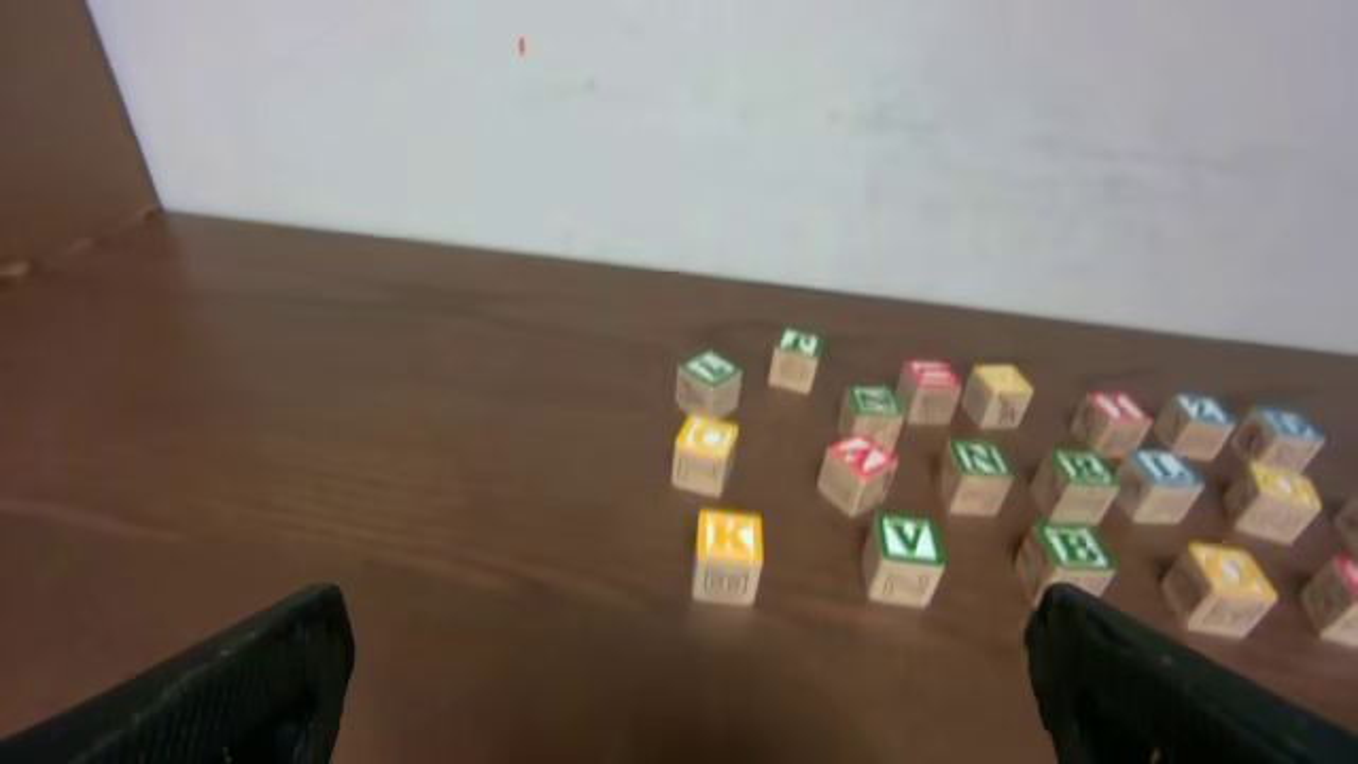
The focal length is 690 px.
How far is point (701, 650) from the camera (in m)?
0.305
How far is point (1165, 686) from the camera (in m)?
0.067
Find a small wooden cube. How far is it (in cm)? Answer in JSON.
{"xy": [1219, 591], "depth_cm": 31.9}
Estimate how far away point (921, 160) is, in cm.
53.8
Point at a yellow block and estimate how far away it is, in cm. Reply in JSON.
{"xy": [728, 529], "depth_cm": 32.4}
